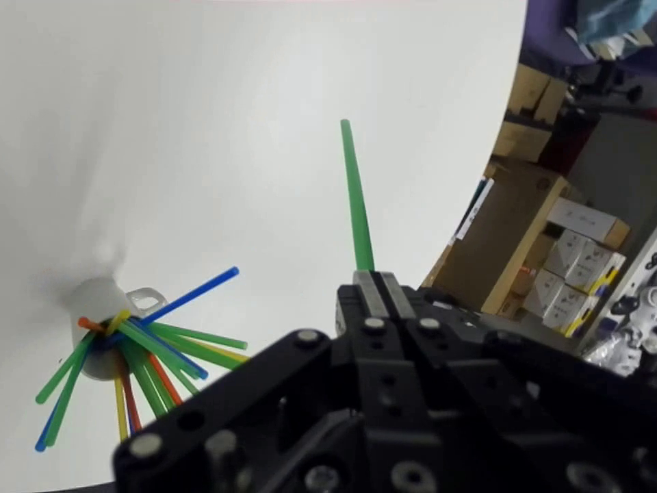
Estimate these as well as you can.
Q: Now find how far point x=16, y=148 is from point x=448, y=39. (Unit: cm) Format: JSON
A: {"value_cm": 63.0}
Q: What is the depth value of point x=448, y=39 in cm? Format: JSON
A: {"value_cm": 75.5}
Q: Need depth of point x=571, y=230 from the camera. (Unit: cm) Format: JSON
A: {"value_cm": 221.1}
Q: Depth estimate for point x=607, y=179, please. (Unit: cm) Format: JSON
A: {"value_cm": 285.4}
Q: Quick one: point x=329, y=288 nearer the lens than point x=16, y=148? Format: JSON
A: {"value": false}
Q: quick check: point x=508, y=170 or point x=81, y=231 closer to cam? Format: JSON
A: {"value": "point x=81, y=231"}
